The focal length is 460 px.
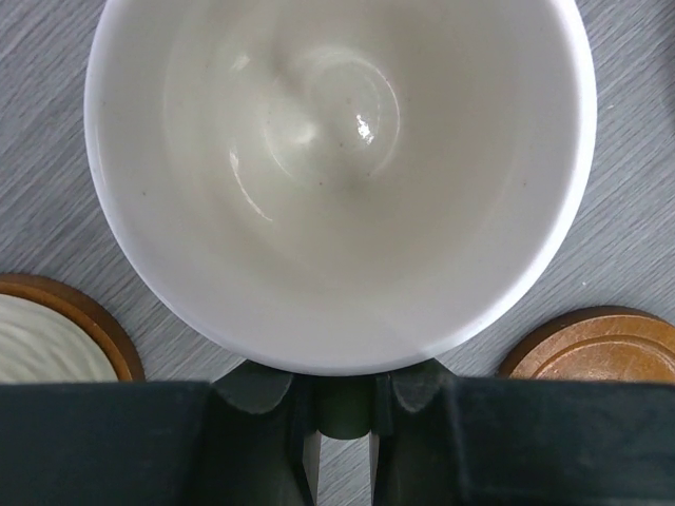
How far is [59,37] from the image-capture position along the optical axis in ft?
0.602

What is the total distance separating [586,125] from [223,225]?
7.5cm

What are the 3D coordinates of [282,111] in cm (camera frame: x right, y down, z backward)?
(-1.8, -4.7, -15.1)

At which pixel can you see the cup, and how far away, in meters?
(219, 265), 0.094 meters

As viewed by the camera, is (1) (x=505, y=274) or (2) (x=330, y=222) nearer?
(1) (x=505, y=274)

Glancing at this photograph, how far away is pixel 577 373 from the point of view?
0.209 m

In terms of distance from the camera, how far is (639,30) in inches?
7.13

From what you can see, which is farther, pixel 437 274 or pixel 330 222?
pixel 330 222

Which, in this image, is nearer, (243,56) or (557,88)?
(557,88)

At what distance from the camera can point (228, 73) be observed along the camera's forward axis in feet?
0.374

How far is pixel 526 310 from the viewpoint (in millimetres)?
210

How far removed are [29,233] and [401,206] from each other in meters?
0.172

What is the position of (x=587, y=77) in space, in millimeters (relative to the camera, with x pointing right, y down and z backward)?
(39, -27, -69)

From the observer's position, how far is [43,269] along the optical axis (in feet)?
0.677

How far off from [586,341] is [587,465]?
0.200m

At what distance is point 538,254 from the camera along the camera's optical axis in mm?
76

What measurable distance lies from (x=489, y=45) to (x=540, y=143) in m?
0.024

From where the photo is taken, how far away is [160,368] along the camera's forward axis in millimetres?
218
